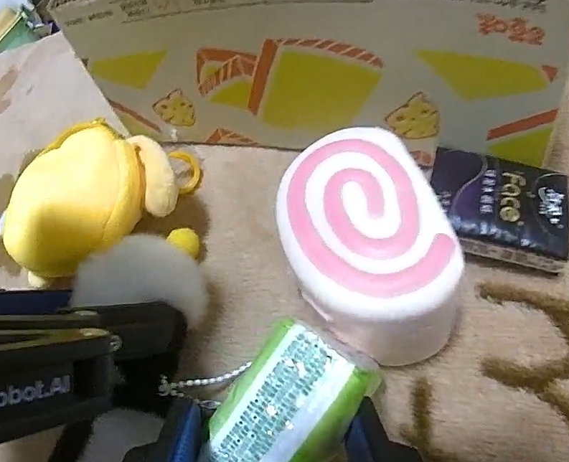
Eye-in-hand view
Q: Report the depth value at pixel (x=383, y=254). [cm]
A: About 13.1 cm.
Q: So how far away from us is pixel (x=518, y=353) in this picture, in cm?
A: Roughly 15.1 cm.
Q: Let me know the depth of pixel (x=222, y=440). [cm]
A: Depth: 10.4 cm.
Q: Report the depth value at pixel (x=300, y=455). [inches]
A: Pixel (x=300, y=455) sits about 3.9 in away.
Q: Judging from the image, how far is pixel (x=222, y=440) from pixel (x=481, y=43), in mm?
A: Somewhere around 156 mm.
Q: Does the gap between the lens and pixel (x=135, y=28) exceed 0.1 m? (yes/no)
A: yes
